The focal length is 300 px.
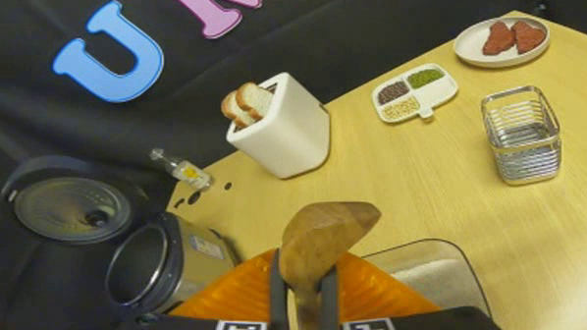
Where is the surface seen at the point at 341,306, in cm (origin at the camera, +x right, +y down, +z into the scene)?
(1.6, 5.7, 9.2)

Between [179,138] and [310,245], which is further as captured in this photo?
[179,138]

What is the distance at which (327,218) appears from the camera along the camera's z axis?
11.6 centimetres

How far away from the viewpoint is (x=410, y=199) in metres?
0.38

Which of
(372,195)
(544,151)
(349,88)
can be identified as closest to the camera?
(544,151)

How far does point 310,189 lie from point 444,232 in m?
0.27

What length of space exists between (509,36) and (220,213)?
0.76m

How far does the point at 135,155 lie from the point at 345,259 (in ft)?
3.19

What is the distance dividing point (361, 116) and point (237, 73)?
37.8cm

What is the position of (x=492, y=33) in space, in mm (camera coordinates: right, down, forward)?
(404, -294, 434)

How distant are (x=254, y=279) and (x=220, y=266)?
1.200 feet

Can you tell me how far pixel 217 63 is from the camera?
72.8 centimetres

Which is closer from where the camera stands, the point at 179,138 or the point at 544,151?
the point at 544,151

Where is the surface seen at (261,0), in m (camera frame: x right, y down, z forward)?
(-0.079, -0.442, 0.601)

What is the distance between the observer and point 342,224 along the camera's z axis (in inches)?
4.46

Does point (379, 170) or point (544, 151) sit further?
point (379, 170)

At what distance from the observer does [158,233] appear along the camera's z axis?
427 mm

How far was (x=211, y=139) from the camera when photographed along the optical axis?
0.92 m

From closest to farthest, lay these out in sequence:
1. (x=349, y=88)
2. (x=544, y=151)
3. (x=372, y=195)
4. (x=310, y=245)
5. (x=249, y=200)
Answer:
(x=310, y=245) → (x=544, y=151) → (x=372, y=195) → (x=249, y=200) → (x=349, y=88)

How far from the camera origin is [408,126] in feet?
1.54

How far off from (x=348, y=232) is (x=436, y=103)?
0.42 metres

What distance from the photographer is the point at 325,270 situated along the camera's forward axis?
0.12 m

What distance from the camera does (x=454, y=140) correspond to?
1.264 ft
